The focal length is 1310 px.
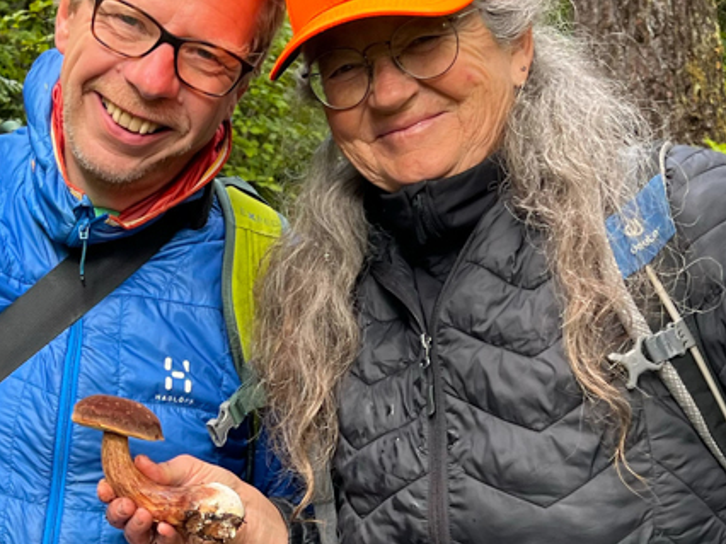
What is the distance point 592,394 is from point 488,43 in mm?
587

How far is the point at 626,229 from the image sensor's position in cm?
195

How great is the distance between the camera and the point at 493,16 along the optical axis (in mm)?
2113

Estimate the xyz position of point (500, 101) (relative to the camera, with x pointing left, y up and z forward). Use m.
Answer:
(-0.21, 0.26, 2.12)

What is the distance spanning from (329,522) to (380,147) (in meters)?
0.60

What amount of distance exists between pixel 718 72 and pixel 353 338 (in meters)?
6.95

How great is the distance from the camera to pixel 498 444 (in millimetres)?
1909

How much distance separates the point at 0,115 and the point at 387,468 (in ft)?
19.3

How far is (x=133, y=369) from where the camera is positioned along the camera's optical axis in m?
2.21

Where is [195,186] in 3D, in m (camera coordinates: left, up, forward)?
(0.30, 0.15, 2.33)

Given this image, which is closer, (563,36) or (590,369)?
(590,369)

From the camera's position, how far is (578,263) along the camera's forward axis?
195 centimetres

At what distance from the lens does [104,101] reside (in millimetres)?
2232

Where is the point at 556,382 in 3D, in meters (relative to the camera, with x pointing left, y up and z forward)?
(-0.27, -0.16, 1.90)

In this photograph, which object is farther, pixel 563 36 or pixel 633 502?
pixel 563 36

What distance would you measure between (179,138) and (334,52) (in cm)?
34

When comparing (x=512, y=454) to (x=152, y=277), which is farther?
(x=152, y=277)

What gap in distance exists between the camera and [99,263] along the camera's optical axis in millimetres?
2256

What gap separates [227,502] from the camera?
204 centimetres

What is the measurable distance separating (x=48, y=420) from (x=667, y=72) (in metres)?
6.84

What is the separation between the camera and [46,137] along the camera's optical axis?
7.48 ft
